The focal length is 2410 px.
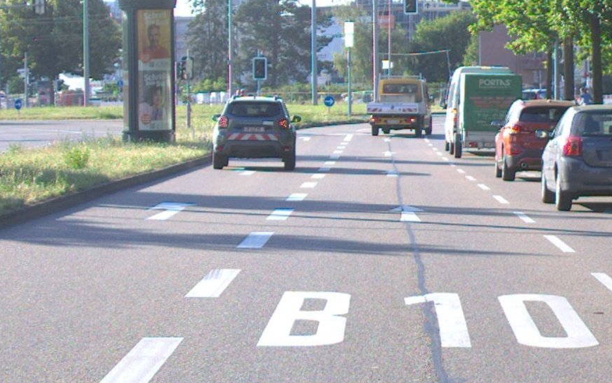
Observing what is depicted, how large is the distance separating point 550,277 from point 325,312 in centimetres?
379

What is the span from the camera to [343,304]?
56.2ft

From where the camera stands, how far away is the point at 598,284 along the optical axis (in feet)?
62.7

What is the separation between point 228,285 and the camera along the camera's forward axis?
61.4ft

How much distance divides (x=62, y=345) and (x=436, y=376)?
261 cm

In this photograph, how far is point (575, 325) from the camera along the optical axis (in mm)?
15786

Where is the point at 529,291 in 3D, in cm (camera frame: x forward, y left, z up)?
(1859, -172, -76)

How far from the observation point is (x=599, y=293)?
18.4 meters

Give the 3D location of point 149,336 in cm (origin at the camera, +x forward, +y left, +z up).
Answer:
(1495, 96, -89)

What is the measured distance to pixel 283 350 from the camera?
554 inches

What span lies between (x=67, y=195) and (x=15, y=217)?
4958 mm

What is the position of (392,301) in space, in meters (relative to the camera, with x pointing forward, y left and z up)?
(17.46, -0.62, -0.79)

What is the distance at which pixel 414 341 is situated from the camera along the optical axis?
14.7m

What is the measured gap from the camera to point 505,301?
17553 mm

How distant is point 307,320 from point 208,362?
2.55m

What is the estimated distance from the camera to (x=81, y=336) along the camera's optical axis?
14.9 metres
